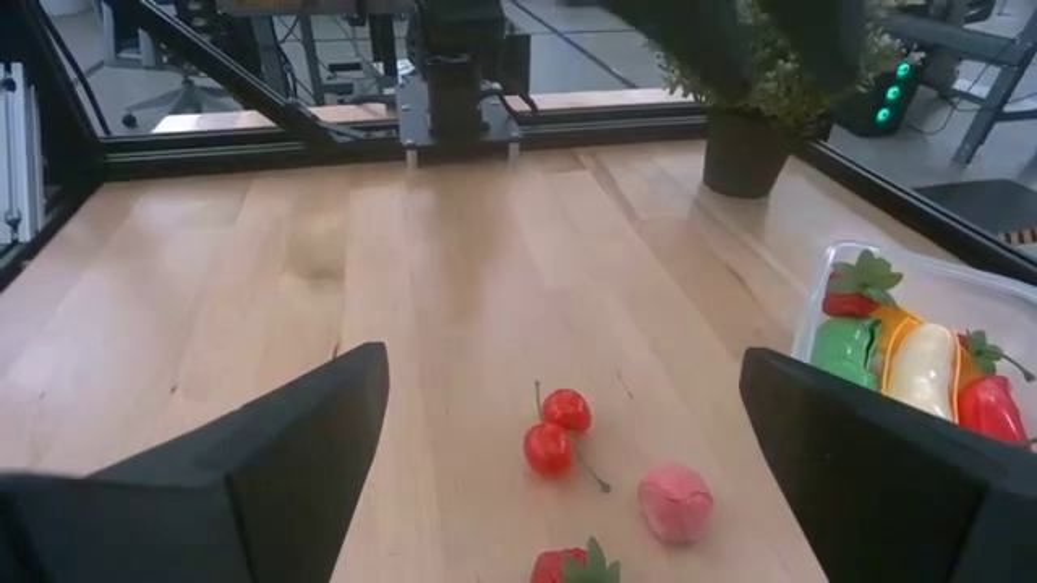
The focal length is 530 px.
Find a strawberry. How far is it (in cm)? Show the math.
Position in the image: (862, 280)
Opposite edges: (855, 317), (872, 253)
Size in the image = sqrt((872 - 855)^2 + (317 - 253)^2) = 66 px
Actual size ≈ 3.9 cm
Depth = focal length * actual size / size in the image = 530 * 3.9 / 66 = 31.3 cm
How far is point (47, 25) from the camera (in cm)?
44.7
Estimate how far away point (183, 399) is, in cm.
29.7
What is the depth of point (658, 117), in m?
0.630
